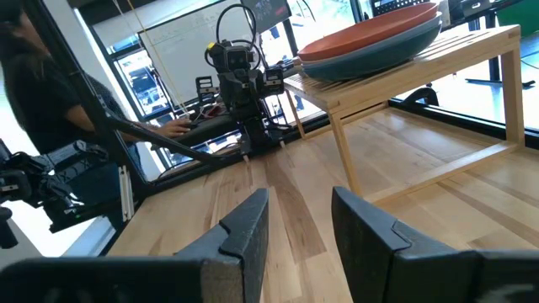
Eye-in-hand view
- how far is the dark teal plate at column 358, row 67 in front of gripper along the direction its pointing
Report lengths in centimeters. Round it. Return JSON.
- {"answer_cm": 25}
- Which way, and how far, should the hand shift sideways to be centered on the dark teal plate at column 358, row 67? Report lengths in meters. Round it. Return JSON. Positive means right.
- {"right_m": 0.09}
